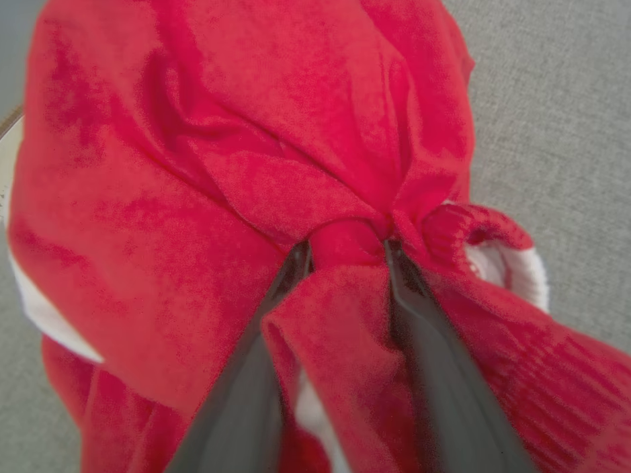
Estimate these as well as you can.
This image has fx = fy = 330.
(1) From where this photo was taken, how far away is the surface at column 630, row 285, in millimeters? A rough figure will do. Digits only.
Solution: 78
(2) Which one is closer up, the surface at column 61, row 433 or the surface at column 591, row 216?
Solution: surface at column 591, row 216
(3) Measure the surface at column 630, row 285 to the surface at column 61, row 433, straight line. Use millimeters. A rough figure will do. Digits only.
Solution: 172
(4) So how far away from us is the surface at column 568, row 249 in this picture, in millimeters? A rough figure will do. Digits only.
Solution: 84
